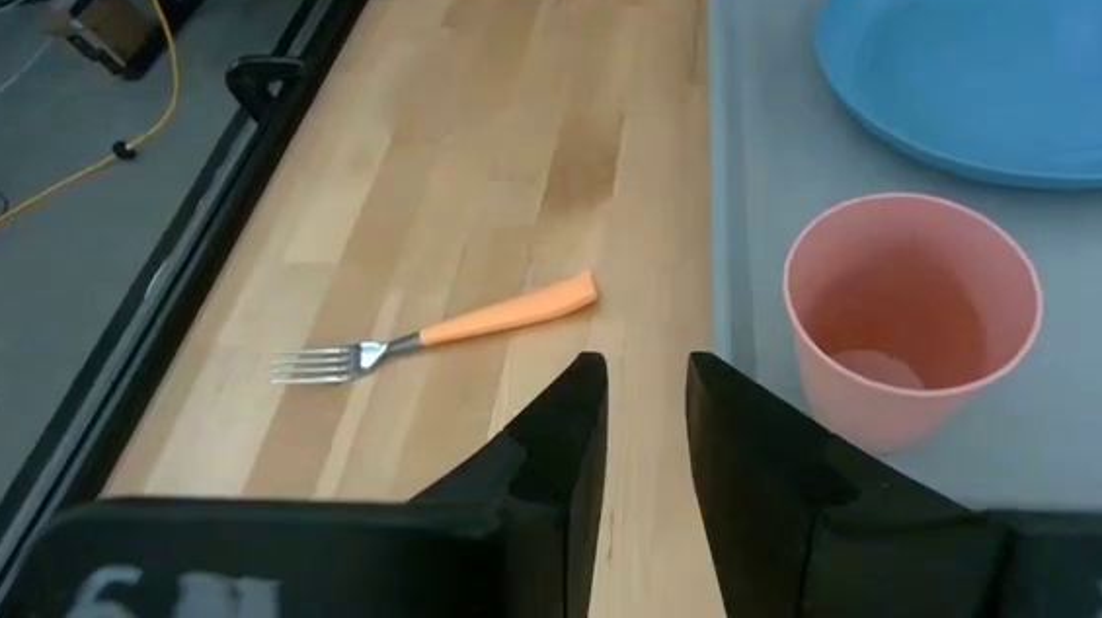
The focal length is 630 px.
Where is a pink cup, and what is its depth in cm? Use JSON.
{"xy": [913, 287], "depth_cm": 26.4}
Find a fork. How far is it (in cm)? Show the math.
Position in the image: (314, 365)
Edge pixels: (271, 379), (595, 292)
Size in the image = √((595 - 271)² + (379 - 292)²) = 335 px
True size ≈ 21.8 cm
Depth = focal length · true size / size in the image = 630 · 21.8 / 335 = 41.0 cm
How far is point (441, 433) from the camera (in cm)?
35.7
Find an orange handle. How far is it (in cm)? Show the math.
Position in the image: (570, 295)
Edge pixels: (426, 345), (595, 286)
Size in the image = √((595 - 426)² + (345 - 286)²) = 179 px
True size ≈ 11.1 cm
Depth = focal length · true size / size in the image = 630 · 11.1 / 179 = 39.1 cm
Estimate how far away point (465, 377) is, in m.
0.375
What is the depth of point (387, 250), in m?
0.451
